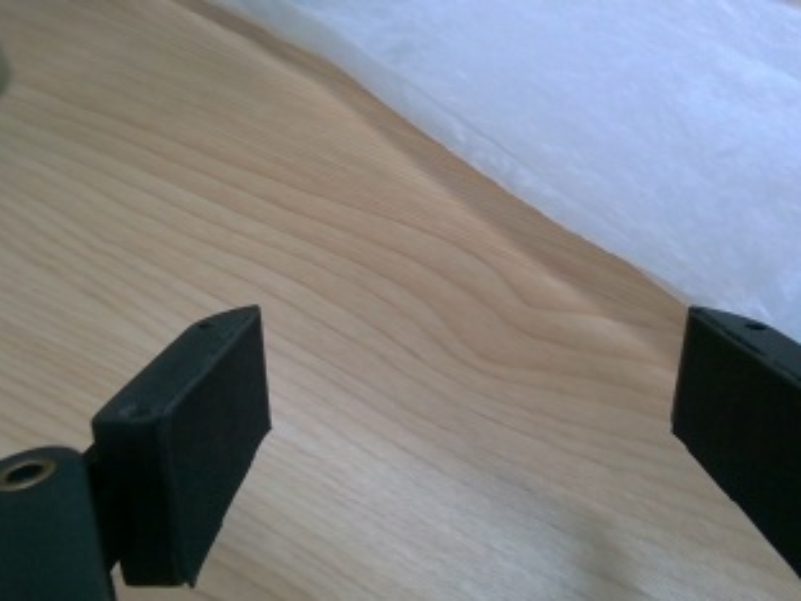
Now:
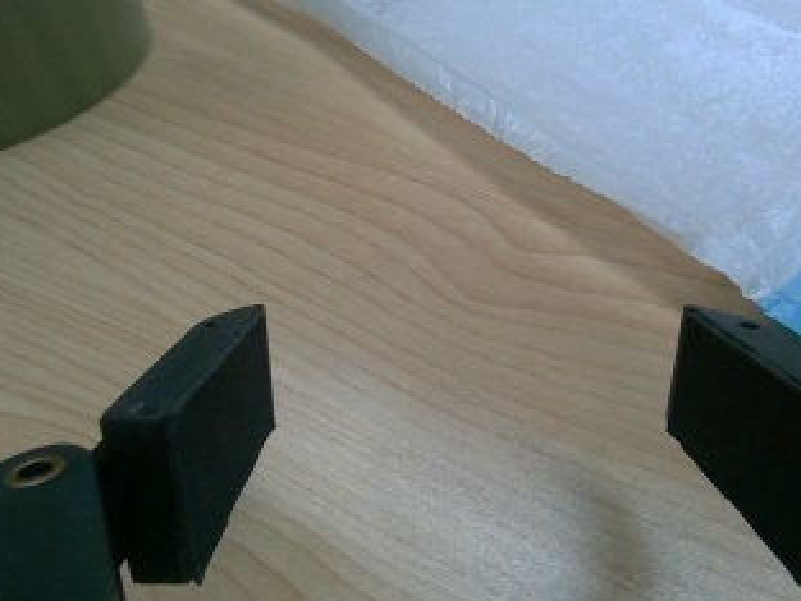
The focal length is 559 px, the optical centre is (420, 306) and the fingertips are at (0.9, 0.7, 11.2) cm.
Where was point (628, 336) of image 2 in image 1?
[637, 401]
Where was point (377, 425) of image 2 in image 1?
[373, 483]
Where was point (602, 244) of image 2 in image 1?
[613, 303]
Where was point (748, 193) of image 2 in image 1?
[760, 253]
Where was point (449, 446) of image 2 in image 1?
[451, 511]
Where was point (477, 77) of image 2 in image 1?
[490, 129]
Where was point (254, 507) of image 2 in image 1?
[226, 553]
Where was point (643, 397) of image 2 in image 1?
[651, 466]
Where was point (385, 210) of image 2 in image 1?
[396, 263]
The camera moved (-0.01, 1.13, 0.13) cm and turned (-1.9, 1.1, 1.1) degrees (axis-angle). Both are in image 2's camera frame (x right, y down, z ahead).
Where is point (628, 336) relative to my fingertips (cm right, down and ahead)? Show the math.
In image 1: (637, 401)
Lens distortion: small
With the camera's turn undone = (637, 401) rotated by (1.9, -1.1, -1.1) degrees = (625, 377)
Parallax in y = 377 - 336 = 41 px
Pixels from centre = 377 - 306 = 71 px
Depth = (focal length * move down - pixels from centre * move ahead) / parallax = (559 * 1.13 - 71 * 0.13) / 41 = (631.67 - 9.23) / 41 = 622.44 / 41 = 15.2 cm
Right of the camera = (x - centre x) * depth / focal length = (628 - 420) * 15.2 / 559 = 5.7 cm
Down from the camera = (y - centre y) * depth / focal length = (336 - 306) * 15.2 / 559 = 0.8 cm
From the fingertips = (right, down, depth) - fingertips = (5.7, 0.8, 15.2) - (0.9, 0.7, 11.2) = (4.8, 0.1, 4.0) cm
Between the fingers? no
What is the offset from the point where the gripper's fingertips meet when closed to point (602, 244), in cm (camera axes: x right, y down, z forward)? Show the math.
In image 1: (613, 303)
Lens distortion: small
With the camera's turn undone = (613, 303) rotated by (1.9, -1.1, -1.1) degrees = (601, 281)
Parallax in y = 281 - 244 = 37 px
Pixels from centre = 281 - 306 = -25 px
Depth = (focal length * move down - pixels from centre * move ahead) / parallax = (559 * 1.13 - (-25) * 0.13) / 37 = (631.67 - (-3.25)) / 37 = 634.92 / 37 = 17.2 cm
Right of the camera = (x - centre x) * depth / focal length = (602 - 420) * 17.2 / 559 = 5.6 cm
Down from the camera = (y - centre y) * depth / focal length = (244 - 306) * 17.2 / 559 = -1.9 cm
From the fingertips = (right, down, depth) - fingertips = (5.6, -1.9, 17.2) - (0.9, 0.7, 11.2) = (4.7, -2.6, 6.0) cm
Between the fingers? no
